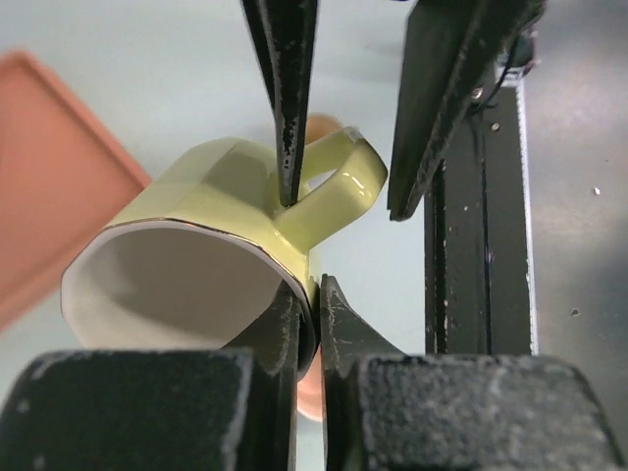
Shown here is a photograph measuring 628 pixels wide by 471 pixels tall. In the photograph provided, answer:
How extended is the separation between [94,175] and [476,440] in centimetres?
48.9

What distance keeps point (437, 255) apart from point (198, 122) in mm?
346

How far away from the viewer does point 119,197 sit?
1.414 feet

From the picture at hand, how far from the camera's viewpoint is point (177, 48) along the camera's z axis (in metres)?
0.49

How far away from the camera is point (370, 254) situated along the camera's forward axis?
0.48 metres

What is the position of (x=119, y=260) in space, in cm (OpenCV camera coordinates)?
(-7.2, 0.8, 13.8)

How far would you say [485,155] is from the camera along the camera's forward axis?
0.53 meters

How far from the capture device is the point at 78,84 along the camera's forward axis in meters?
0.46

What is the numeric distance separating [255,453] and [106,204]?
1.480ft

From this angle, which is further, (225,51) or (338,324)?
(225,51)

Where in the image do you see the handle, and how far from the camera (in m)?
(339,189), 0.118 m

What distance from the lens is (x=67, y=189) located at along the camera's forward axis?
0.42m

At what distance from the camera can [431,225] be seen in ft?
1.65

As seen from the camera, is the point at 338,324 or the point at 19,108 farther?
the point at 19,108

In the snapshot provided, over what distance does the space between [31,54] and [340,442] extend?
0.59 meters

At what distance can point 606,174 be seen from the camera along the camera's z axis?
22.00 inches

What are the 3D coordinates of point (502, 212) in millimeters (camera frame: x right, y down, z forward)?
(251, -35, 516)

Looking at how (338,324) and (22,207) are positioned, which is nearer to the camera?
(338,324)
